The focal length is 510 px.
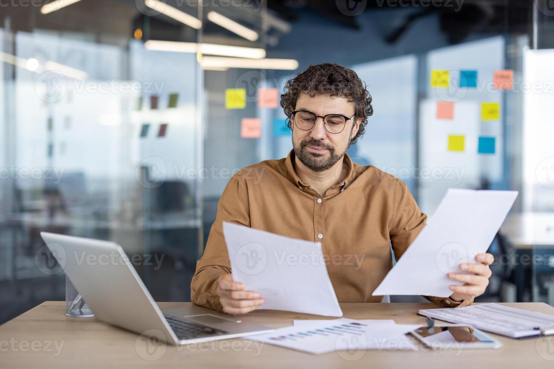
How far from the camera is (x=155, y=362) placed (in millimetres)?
978

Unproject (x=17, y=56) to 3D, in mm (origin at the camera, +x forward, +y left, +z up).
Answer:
(3449, 1757, 870)

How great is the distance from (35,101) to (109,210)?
2.95 feet

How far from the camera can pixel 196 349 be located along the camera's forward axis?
1057 mm

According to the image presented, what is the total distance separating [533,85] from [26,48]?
3.44m

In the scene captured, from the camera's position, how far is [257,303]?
4.12 ft

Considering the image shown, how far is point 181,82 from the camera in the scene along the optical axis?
3588mm

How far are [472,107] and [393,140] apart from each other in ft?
1.90

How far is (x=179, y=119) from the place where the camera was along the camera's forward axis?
359 cm

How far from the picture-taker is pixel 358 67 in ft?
12.3

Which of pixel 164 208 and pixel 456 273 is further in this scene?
pixel 164 208

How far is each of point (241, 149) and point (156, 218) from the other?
0.79 metres

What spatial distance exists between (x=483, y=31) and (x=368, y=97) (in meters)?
1.88

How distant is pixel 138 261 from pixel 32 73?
1486 mm

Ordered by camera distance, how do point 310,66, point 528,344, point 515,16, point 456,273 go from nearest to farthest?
point 528,344 < point 456,273 < point 310,66 < point 515,16

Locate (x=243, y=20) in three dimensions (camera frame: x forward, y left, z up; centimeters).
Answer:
(367, 24, 119)

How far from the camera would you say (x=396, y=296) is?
3.63 metres

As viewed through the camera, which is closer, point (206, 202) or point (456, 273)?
point (456, 273)

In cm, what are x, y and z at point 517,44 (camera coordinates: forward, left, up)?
(348, -165, 96)

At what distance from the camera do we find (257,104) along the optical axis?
369 cm

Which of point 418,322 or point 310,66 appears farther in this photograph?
point 310,66

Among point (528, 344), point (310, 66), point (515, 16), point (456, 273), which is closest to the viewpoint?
point (528, 344)

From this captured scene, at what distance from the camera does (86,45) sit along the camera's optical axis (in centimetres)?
356
